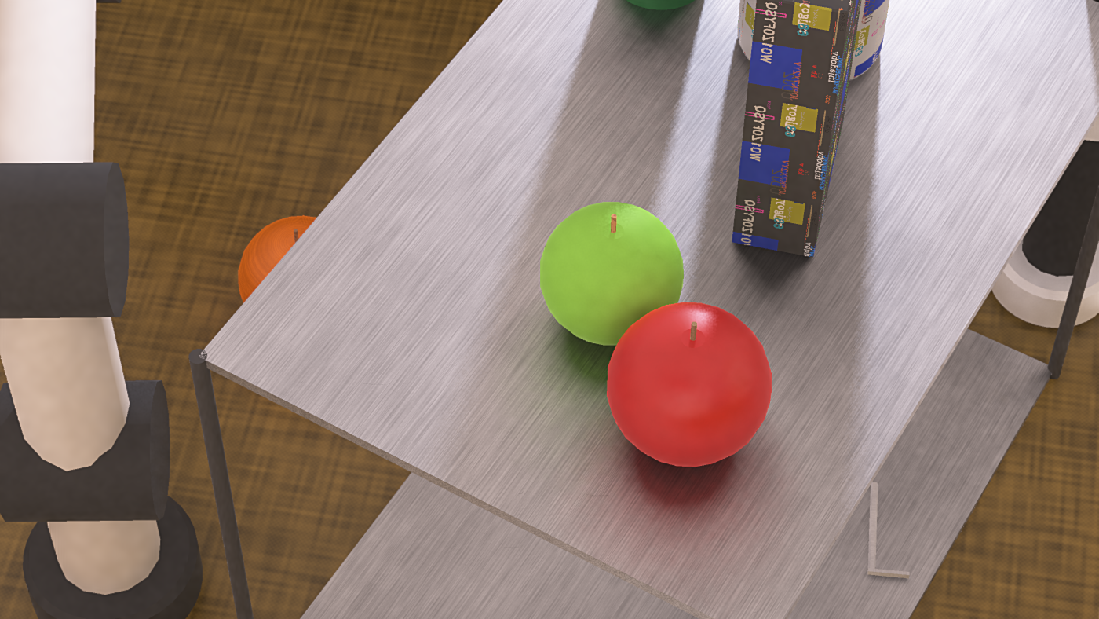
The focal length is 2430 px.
Operator: Tell me the distance between the camera and the hex key @ column 873, row 540. I need it in feet. Roughly is fine.
Robot: About 5 feet.
Operator: Tell me the distance between the camera and point column 728, row 407. I need it in feet. Roughly is fine.
Robot: About 3 feet.
Operator: Tell me the distance between the camera and point column 793, row 613. I need it in feet. Roughly is fine.
Robot: About 5 feet.
Operator: Tell me the distance between the camera and point column 948, row 533. I need it in feet. Roughly is fine.
Robot: About 5 feet.
Operator: Tell me the distance between the camera and point column 609, row 194. I need it in feet. Roughly is fine.
Robot: About 4 feet.
Operator: Tell me the distance between the camera and point column 832, row 343. I need it in feet. Roughly is fine.
Robot: About 4 feet.
